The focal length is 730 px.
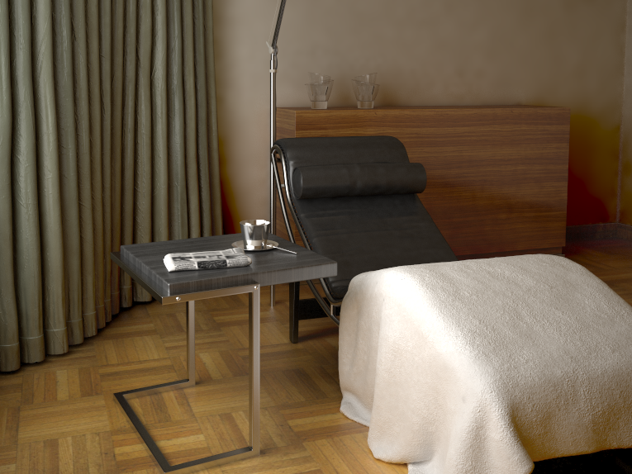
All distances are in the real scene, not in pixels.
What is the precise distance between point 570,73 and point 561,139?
71 cm

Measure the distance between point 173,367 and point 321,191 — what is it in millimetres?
869

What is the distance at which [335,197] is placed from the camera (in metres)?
3.02

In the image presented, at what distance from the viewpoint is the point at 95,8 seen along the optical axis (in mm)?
2801

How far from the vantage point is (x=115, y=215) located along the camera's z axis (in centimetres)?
316

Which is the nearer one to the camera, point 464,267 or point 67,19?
point 464,267

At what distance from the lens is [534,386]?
176cm

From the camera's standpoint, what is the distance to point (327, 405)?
8.04 feet

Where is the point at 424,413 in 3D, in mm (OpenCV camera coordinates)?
(282, 457, 1990)

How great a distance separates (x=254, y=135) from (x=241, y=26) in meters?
0.60

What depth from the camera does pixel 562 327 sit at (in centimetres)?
194

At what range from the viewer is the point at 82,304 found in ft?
9.67

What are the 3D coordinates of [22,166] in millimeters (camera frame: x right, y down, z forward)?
(-1044, -250, 2561)

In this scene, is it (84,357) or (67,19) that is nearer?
(67,19)

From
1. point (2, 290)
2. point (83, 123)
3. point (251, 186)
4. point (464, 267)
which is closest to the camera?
point (464, 267)

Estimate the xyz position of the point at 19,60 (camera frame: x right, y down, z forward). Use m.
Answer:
(-1.04, -0.61, 2.48)

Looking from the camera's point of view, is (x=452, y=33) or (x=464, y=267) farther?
(x=452, y=33)

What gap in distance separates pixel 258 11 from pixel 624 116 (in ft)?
8.51

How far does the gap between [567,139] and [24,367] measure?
122 inches

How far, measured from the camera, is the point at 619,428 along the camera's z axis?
1824 mm

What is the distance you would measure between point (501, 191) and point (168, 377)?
2270 millimetres

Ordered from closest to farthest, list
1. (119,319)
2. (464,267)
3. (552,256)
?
(464,267), (552,256), (119,319)

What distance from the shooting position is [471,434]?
1743mm
